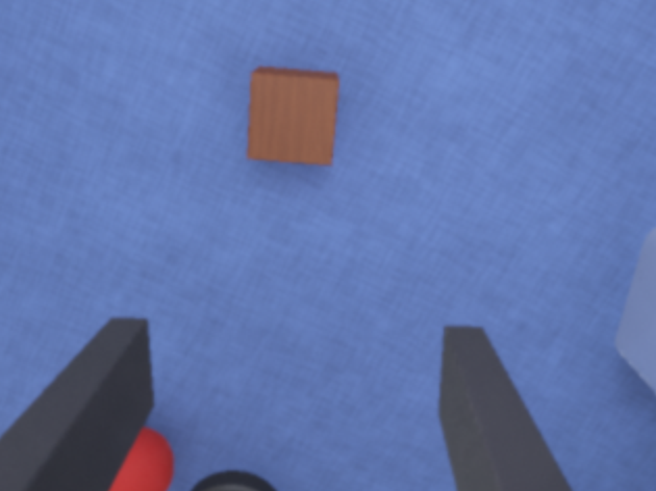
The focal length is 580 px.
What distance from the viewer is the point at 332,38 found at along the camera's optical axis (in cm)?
40.2

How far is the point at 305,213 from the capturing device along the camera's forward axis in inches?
17.74

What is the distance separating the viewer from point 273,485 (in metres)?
0.548

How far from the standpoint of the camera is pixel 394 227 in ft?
1.496

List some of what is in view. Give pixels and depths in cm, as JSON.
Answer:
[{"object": "cube", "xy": [292, 115], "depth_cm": 36.7}, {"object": "ball", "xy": [142, 475], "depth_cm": 46.9}]

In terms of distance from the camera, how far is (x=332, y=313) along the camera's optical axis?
1.586 feet

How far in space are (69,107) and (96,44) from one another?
51mm

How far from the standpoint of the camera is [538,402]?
0.518 m

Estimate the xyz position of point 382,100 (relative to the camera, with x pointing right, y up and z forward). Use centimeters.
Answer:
(4.0, 10.6, 41.9)

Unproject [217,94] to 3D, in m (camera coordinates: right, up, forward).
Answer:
(-0.080, 0.110, 0.416)

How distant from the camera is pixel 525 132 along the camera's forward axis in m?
0.429

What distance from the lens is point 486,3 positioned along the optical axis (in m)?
0.394
